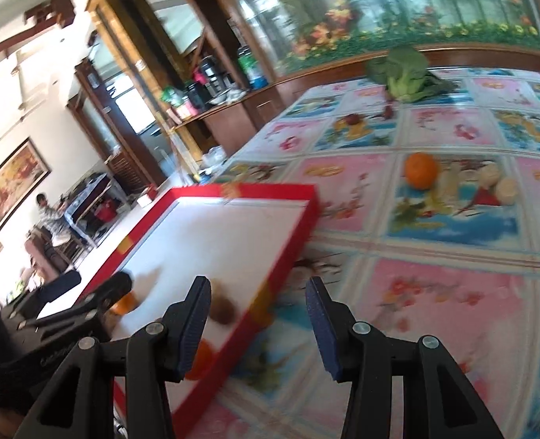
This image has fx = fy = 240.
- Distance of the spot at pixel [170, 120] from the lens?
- I'd estimate 1.92 meters.
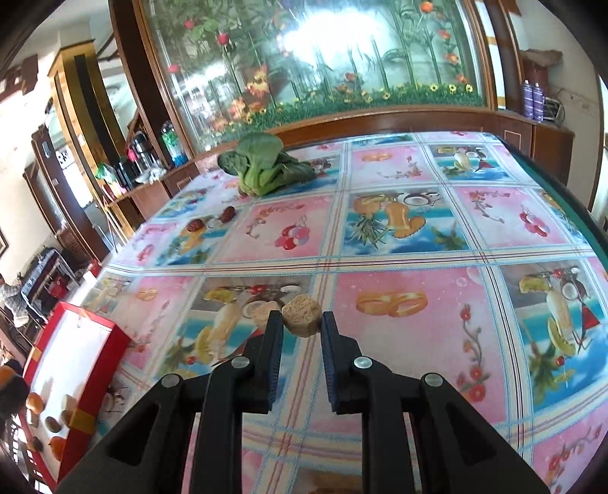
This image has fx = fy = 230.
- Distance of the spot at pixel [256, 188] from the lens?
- I'd estimate 0.36 meters.
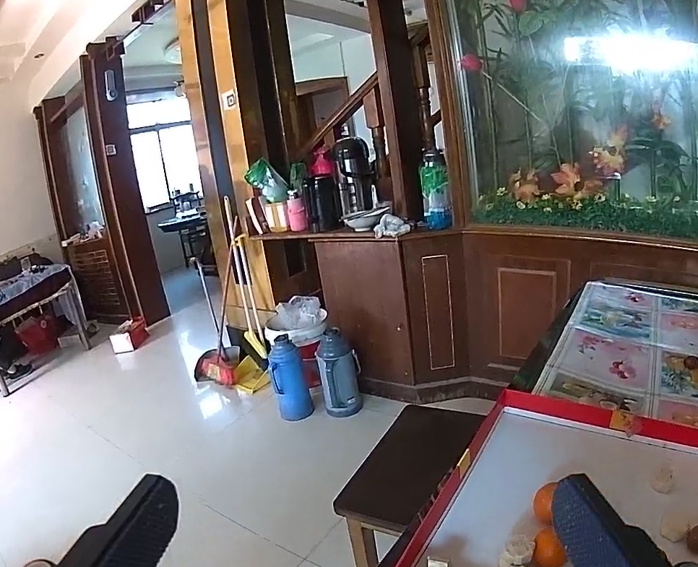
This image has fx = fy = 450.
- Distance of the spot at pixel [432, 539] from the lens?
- I'd estimate 0.30 meters.
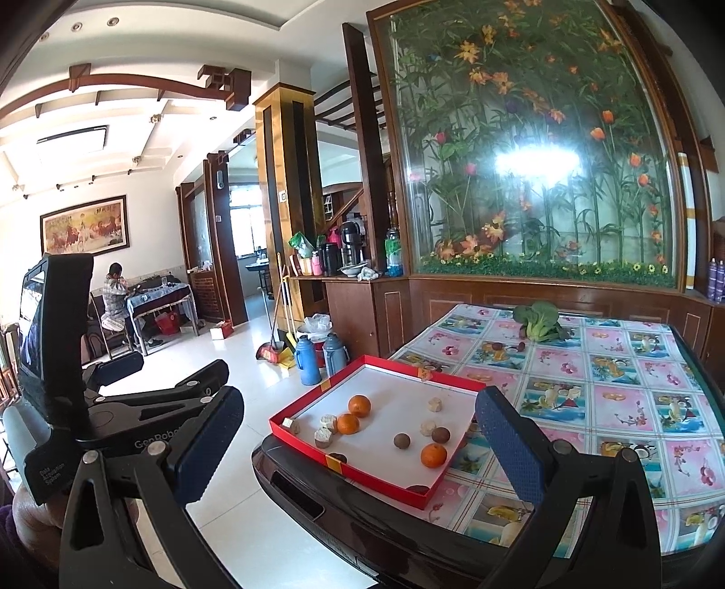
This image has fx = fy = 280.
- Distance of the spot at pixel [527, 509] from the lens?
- I'd estimate 0.21 meters.
